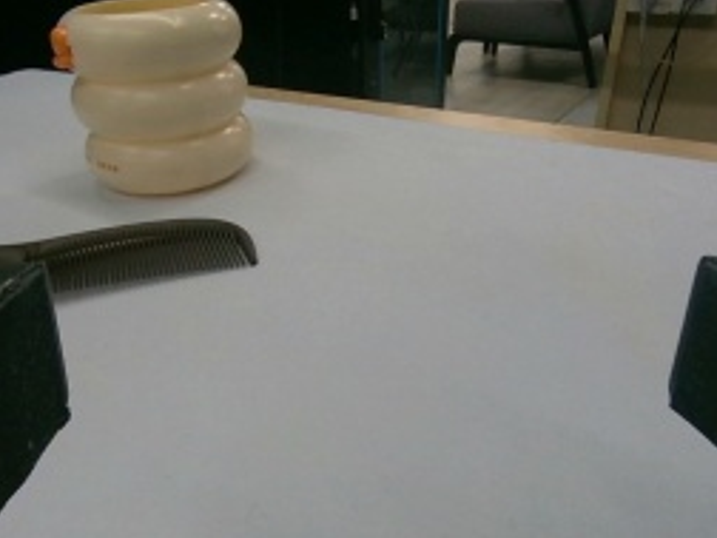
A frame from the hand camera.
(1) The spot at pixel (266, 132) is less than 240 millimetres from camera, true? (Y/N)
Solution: N
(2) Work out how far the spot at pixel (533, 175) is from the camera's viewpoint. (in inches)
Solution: About 14.6 inches
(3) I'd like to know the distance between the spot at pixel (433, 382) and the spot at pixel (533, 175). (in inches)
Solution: About 7.9 inches
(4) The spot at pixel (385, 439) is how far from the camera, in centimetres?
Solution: About 18.7 centimetres
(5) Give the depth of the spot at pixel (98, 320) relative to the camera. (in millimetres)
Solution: About 249 millimetres
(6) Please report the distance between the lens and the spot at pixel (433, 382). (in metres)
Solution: About 0.209 metres
